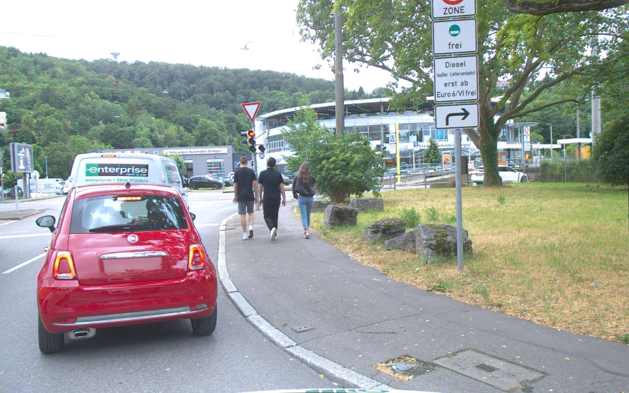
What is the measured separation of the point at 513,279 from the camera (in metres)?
6.66

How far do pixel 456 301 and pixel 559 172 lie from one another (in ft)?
105

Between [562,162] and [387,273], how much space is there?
30.8 m

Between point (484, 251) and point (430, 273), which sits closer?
point (430, 273)

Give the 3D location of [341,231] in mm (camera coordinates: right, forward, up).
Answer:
(494, 11839, -817)

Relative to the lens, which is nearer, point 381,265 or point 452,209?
point 381,265

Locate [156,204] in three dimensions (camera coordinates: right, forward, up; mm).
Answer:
(-1786, 5800, -117)

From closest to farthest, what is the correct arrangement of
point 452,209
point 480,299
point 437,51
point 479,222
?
point 480,299
point 437,51
point 479,222
point 452,209

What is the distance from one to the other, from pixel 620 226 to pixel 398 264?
495 centimetres

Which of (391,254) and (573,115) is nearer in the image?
(391,254)

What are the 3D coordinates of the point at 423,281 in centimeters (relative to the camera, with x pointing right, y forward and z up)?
(140, 715, -113)

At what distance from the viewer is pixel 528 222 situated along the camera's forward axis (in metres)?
11.7

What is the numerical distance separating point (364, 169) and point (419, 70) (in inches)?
508

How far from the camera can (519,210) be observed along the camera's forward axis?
565 inches

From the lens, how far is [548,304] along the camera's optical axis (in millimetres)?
5533

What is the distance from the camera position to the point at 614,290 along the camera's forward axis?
235 inches

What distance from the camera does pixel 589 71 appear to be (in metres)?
21.9

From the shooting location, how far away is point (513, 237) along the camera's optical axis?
980cm

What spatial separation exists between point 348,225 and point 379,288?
5.42 metres

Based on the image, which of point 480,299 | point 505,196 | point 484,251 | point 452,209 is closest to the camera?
point 480,299

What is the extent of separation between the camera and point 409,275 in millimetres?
7541

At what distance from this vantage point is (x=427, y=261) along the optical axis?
768 centimetres

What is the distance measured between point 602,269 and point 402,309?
9.69 ft
